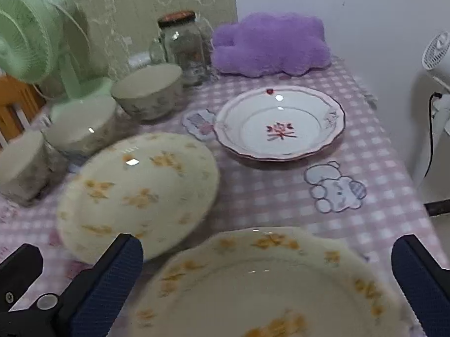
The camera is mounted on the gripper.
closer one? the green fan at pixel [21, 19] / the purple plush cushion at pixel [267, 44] green fan
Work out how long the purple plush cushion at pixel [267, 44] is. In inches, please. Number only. 8.8
